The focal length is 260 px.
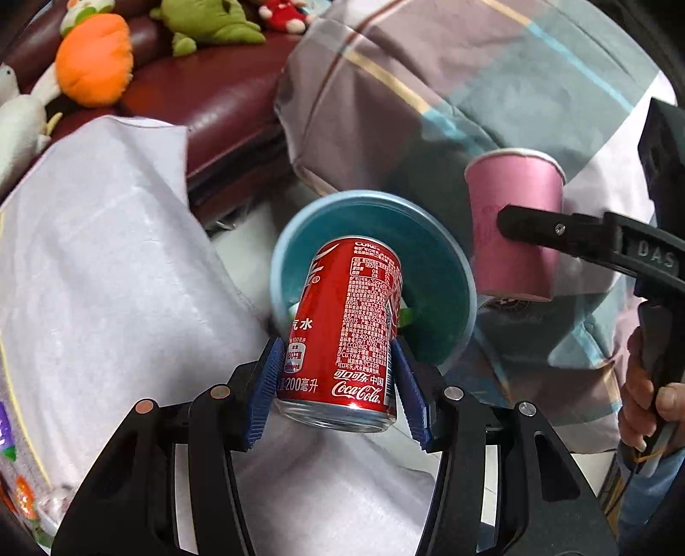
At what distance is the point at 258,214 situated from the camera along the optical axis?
30.35 inches

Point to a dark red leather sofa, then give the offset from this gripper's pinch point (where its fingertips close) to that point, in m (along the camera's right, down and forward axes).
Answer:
[223, 98], offset (-0.215, -0.379, 0.254)

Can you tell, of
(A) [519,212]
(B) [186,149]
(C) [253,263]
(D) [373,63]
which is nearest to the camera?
(A) [519,212]

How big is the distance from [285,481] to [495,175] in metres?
0.23

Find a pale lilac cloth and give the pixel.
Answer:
(107, 265)

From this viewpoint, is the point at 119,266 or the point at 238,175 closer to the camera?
the point at 119,266

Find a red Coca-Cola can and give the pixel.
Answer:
[347, 329]

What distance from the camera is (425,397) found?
0.243 feet

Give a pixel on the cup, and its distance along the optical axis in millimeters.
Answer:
[515, 182], 116 millimeters

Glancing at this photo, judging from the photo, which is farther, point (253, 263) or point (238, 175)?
point (253, 263)

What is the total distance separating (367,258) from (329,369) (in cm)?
5.7

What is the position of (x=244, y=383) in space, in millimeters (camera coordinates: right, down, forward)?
(-31, 36, 81)

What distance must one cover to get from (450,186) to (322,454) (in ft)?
0.93

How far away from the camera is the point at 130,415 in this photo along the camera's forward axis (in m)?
0.06

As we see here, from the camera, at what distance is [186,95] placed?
1.219 ft

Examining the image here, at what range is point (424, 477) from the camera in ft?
0.83

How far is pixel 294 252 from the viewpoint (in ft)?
0.92

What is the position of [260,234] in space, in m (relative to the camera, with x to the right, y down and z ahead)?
(-0.224, -0.130, 0.749)

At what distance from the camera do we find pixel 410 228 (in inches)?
13.16

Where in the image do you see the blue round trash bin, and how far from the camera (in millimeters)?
(454, 265), 302 millimeters

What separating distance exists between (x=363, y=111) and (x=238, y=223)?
1.834 ft

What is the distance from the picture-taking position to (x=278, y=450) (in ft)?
0.45
